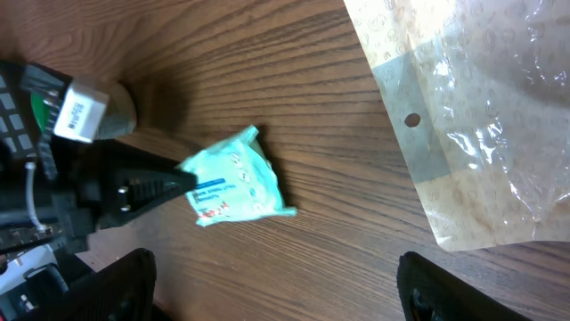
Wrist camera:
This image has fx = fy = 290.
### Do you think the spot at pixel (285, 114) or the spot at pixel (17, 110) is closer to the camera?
the spot at pixel (285, 114)

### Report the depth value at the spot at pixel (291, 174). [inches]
about 9.5 in

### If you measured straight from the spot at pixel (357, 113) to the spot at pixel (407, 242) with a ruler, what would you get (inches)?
about 3.8 in

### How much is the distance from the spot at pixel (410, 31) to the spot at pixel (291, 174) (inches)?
about 5.5 in

